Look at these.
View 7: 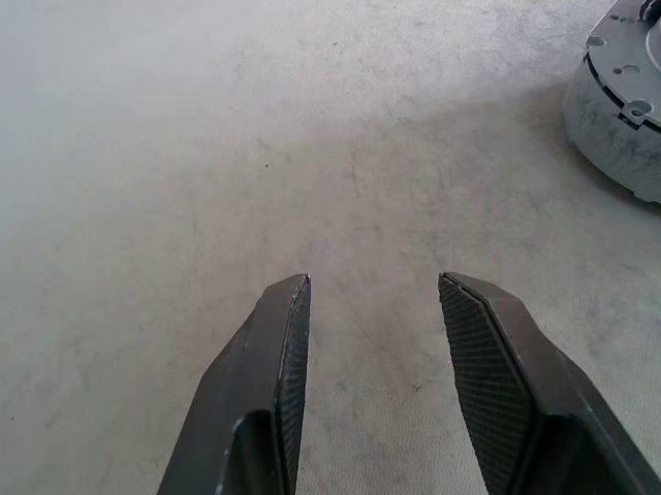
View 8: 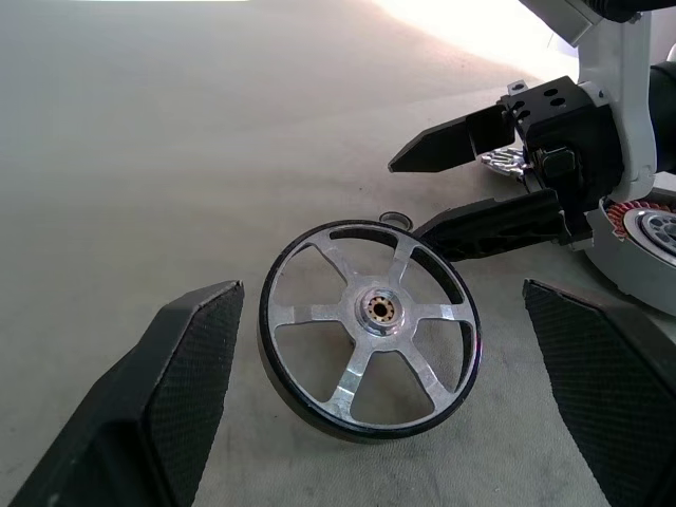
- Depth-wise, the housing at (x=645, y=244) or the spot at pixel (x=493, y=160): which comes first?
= housing at (x=645, y=244)
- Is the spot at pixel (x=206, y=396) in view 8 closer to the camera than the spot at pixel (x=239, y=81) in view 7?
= Yes.
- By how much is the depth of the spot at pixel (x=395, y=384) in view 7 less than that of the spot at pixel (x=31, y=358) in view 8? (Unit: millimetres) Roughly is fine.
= 30
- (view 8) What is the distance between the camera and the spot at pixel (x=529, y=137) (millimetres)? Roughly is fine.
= 182
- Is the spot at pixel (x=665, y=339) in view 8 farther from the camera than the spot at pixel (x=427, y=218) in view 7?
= No.
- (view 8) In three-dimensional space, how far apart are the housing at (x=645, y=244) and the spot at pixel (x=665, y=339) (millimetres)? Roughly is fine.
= 139
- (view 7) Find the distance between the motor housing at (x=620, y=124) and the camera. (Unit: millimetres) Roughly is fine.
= 123
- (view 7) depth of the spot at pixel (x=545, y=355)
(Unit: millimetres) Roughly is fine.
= 64
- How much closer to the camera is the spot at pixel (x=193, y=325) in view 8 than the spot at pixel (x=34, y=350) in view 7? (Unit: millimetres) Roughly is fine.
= 49
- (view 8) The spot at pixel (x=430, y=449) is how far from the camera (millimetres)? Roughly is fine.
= 131
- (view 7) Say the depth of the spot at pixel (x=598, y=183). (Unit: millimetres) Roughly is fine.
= 140
